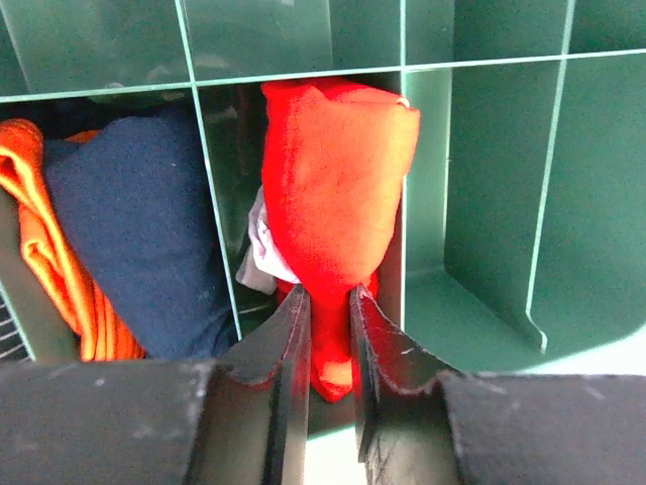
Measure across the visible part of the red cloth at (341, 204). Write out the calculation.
Actual size ≈ 10.7 cm
Endpoints: (341, 79), (341, 397)
Size in the image = 397 - 79 = 318 px
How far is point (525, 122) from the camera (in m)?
0.149
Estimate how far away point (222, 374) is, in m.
0.039
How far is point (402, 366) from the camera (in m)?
0.074
